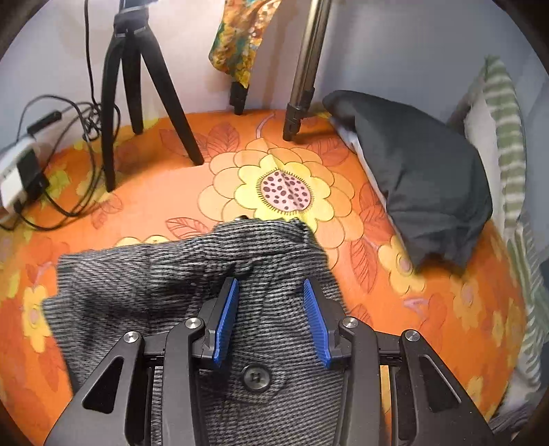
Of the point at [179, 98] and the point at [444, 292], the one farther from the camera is the point at [179, 98].
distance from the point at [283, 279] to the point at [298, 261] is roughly 1.3 centimeters
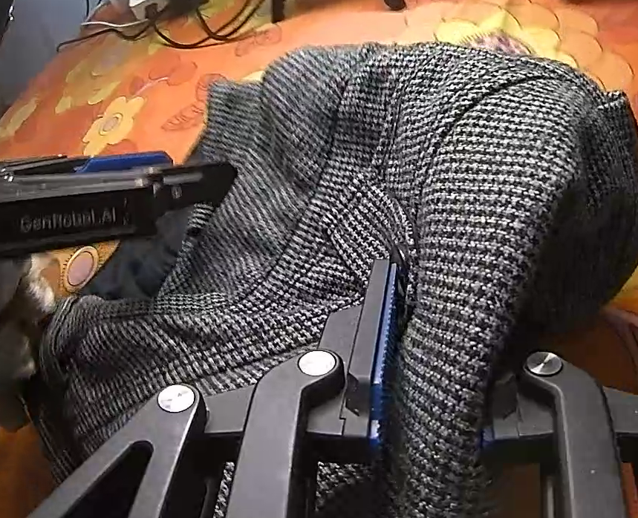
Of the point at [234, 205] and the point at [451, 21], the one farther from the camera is the point at [451, 21].
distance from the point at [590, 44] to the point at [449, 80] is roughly 17.2 centimeters
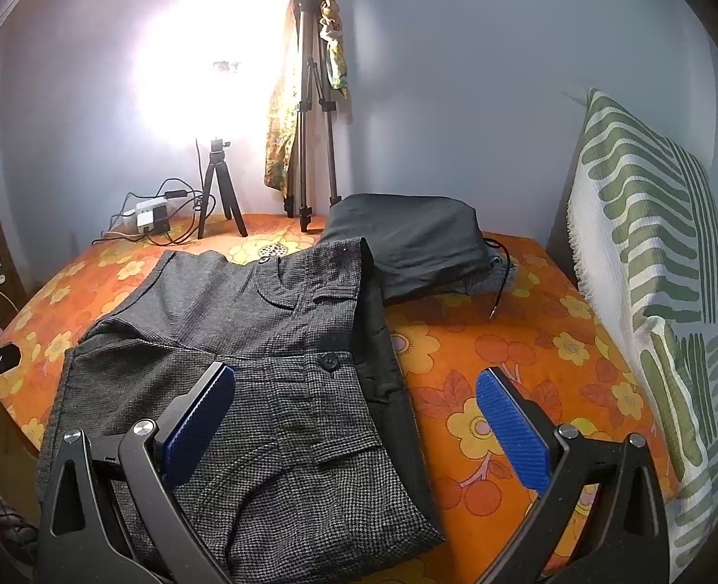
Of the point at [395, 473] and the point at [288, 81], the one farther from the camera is the point at [288, 81].
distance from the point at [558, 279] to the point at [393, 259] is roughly 35.2 centimeters
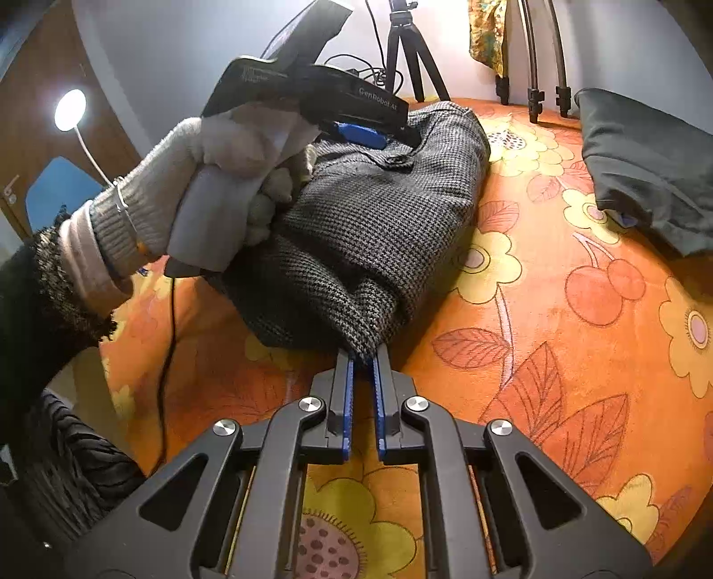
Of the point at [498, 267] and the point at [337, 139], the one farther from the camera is the point at [337, 139].
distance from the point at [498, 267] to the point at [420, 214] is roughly 6.4 centimeters
